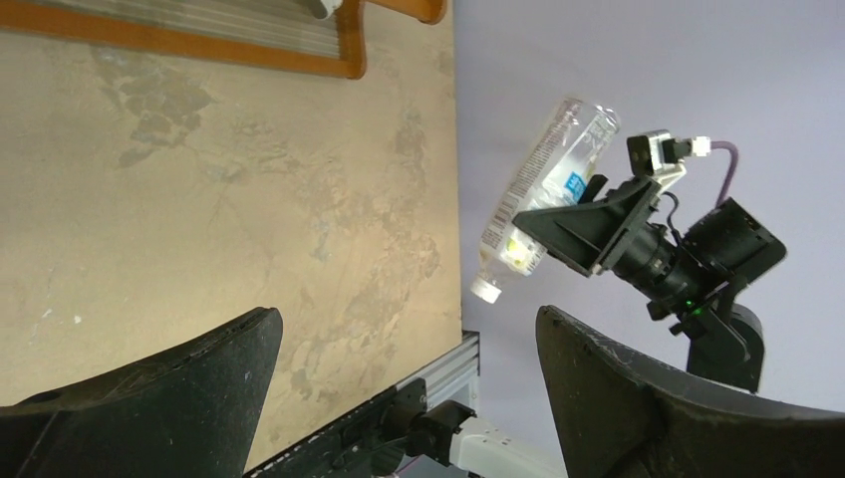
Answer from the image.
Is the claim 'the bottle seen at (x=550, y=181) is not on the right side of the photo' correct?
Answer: no
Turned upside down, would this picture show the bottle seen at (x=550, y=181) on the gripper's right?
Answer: no
